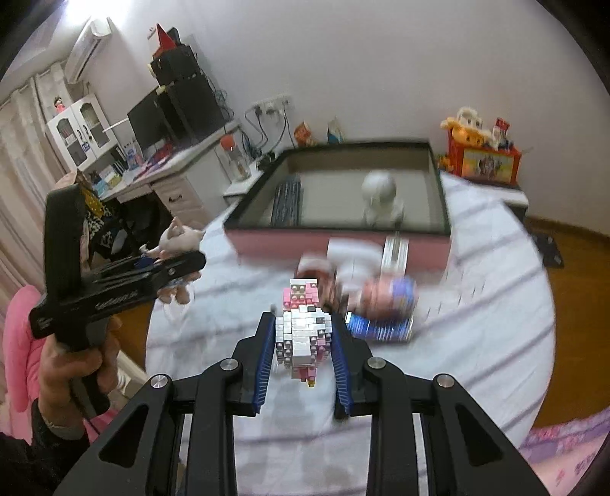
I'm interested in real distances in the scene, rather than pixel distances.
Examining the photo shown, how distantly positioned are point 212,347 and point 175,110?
1175 mm

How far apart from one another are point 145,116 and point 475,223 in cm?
183.6

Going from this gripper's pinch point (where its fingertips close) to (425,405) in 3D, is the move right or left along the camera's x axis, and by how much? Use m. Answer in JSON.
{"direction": "right", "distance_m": 0.040}

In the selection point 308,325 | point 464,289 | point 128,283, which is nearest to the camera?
point 308,325

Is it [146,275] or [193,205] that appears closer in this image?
[146,275]

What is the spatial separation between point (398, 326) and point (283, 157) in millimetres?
381

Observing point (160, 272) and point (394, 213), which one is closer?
point (160, 272)

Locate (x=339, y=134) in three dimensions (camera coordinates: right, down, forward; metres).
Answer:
(0.195, -0.630, 1.032)

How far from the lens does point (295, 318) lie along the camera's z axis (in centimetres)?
11.1

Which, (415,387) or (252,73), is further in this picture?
(252,73)

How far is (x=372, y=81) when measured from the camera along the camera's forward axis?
0.813 meters

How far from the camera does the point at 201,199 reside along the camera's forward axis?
105.6 centimetres

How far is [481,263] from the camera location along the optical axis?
0.212 meters

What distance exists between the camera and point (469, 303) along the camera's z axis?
0.628 ft

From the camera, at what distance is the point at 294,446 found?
0.155 metres

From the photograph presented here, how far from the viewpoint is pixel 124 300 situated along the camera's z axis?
13.0 centimetres

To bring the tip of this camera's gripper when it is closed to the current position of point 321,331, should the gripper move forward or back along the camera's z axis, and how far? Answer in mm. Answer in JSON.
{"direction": "back", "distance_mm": 25}

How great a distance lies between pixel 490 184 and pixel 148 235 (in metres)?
2.074

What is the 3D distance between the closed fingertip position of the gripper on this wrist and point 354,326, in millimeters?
95

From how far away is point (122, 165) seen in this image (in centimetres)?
169.3

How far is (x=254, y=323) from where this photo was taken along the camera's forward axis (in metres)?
0.255

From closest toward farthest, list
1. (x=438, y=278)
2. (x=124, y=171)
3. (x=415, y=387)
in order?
(x=415, y=387), (x=438, y=278), (x=124, y=171)

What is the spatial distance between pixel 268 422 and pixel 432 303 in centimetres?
19.3

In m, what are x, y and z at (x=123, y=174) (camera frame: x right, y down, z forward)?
(-1.717, -0.841, 1.690)

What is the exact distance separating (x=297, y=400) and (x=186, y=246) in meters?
0.170

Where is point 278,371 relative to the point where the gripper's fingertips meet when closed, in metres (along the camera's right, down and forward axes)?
(-0.022, 0.069, 0.080)

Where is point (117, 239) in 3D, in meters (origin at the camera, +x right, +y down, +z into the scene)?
(-1.336, -0.165, 1.335)
